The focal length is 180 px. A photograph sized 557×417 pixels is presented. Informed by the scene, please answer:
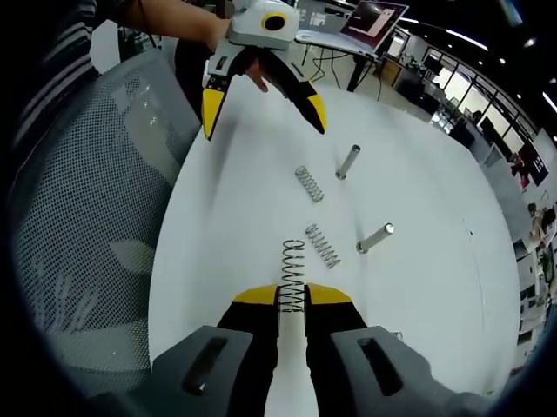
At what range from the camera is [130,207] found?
157mm

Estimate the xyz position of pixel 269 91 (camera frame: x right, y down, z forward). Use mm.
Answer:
(-41, -275, 380)

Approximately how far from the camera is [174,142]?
0.229 metres

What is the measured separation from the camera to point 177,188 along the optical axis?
205 mm

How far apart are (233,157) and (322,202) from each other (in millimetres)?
137

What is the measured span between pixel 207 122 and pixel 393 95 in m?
4.824

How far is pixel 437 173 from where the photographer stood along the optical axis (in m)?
0.346

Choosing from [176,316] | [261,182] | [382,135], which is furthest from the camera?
[382,135]

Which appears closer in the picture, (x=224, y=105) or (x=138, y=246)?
(x=138, y=246)

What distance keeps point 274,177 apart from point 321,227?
3.45 inches

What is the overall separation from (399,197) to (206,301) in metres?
0.307

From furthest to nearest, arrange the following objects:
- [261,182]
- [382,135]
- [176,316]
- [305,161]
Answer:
[382,135]
[305,161]
[261,182]
[176,316]

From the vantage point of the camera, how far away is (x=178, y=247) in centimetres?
16.8

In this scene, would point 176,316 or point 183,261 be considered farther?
point 183,261

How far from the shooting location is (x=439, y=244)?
0.751 feet

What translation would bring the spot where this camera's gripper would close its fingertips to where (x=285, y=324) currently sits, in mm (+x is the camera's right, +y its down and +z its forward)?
(-5, 49, 22)

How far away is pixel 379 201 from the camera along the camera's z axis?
25.1cm

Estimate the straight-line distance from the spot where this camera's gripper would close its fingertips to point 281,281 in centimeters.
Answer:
4.8

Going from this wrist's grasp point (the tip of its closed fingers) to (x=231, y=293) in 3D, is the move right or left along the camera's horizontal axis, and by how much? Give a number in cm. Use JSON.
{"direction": "left", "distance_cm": 5.6}

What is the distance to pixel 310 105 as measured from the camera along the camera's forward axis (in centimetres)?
18.0

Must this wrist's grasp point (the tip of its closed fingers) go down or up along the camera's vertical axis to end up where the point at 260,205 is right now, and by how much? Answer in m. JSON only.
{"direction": "up", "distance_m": 0.063}

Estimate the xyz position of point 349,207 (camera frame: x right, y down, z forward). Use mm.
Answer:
(83, 1, 234)

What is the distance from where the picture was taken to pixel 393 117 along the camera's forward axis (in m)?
0.454

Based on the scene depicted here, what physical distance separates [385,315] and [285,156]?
9.89 inches

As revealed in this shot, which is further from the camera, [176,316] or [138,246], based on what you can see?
[138,246]

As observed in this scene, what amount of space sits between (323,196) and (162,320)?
0.232m

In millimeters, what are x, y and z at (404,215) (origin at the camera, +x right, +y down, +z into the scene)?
(183, 15, 245)
